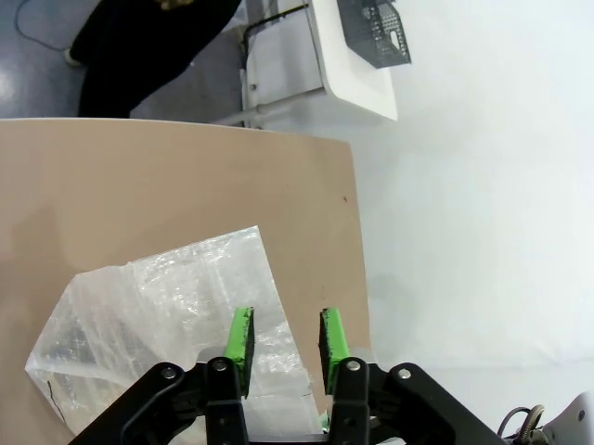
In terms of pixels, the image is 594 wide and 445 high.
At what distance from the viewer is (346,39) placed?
91.5 cm

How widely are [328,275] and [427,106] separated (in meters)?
1.053

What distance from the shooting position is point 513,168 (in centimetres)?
118.4

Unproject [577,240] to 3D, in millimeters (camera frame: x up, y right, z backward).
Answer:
(-1, 1133, -1066)

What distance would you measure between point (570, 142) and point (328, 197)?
1.128 metres

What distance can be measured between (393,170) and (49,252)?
1411mm

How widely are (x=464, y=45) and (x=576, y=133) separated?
2.082 feet

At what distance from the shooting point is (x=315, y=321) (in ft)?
2.173

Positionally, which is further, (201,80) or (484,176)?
(201,80)

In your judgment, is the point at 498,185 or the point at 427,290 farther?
the point at 427,290

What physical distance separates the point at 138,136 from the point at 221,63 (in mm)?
1759

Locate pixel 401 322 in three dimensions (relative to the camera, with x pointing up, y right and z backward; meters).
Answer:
(-0.390, 0.462, -1.518)

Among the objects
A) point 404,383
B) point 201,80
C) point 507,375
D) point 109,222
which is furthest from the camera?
point 201,80

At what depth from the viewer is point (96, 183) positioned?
0.316 metres

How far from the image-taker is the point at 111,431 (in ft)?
0.219

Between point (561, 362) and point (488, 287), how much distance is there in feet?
1.739

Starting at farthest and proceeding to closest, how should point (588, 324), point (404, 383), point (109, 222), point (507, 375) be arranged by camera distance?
point (507, 375) → point (588, 324) → point (109, 222) → point (404, 383)

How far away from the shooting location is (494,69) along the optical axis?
1.175m

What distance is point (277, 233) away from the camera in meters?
0.582

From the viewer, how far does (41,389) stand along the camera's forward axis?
9.13 inches

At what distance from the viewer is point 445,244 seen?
4.536ft

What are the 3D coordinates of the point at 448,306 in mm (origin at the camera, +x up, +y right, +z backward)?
(-298, 651, -1398)
